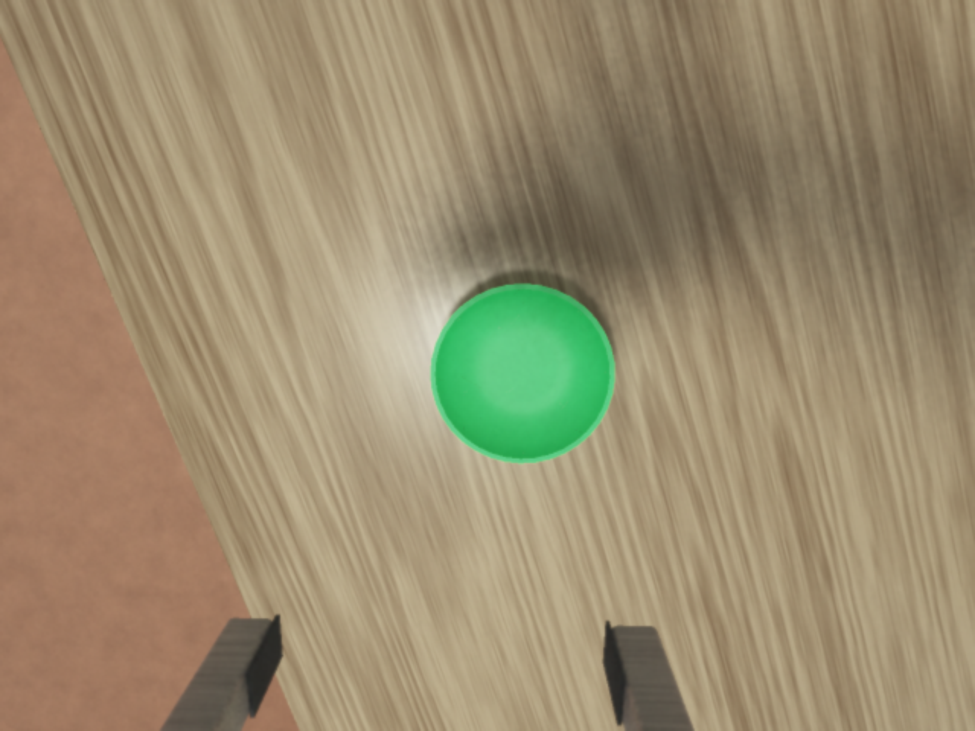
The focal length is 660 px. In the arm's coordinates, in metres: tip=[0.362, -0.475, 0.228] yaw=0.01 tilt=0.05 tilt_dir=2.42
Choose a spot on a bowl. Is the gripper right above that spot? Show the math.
Bowl: pixel (523, 373)
Spot straight below the gripper: (492, 370)
Error right in the picture: about 0.019 m
Error up in the picture: about -0.001 m
Picture right, in the arm's axes = (cos(yaw), sin(yaw)) = (cos(0.01), sin(0.01)) = (1.000, 0.010)
Picture up, in the arm's axes = (-sin(yaw), cos(yaw)) = (-0.010, 1.000)
Move = error right * picture right + error up * picture up = 0.019 * (1.000, 0.010) + (-0.001) * (-0.010, 1.000) = (0.019, -0.001) m
Target = tip + move = (0.362, -0.475) + (0.019, -0.001) = (0.381, -0.476) m
Length of the move = sqrt(0.019^2 + (-0.001)^2) = 0.019 m
Lined up (within 0.02 m)? 0.019 < 0.02, so yes
